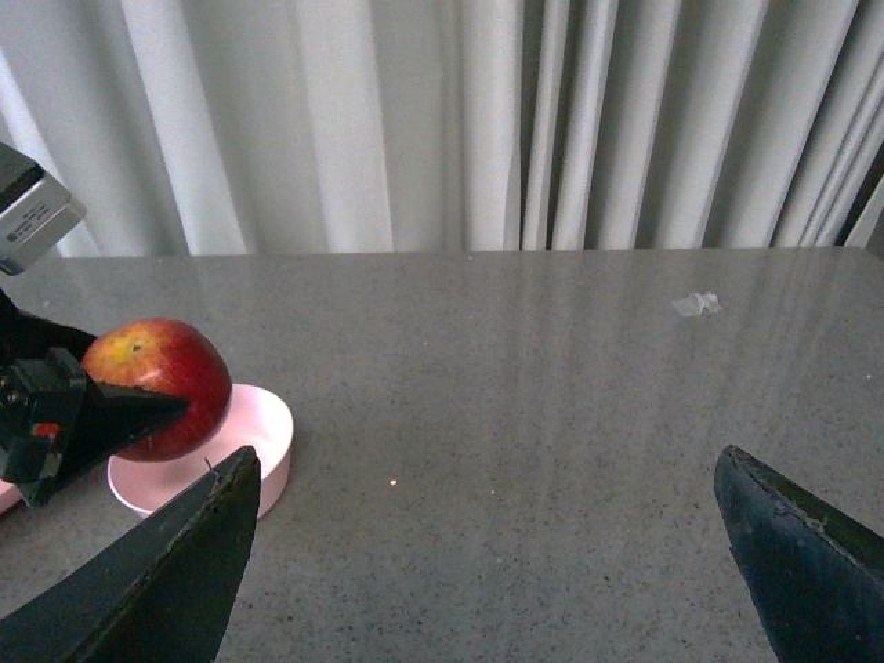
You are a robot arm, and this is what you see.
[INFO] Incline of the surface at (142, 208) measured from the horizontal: 85°
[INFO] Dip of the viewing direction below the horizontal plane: 33°
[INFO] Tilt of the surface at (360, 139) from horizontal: 85°
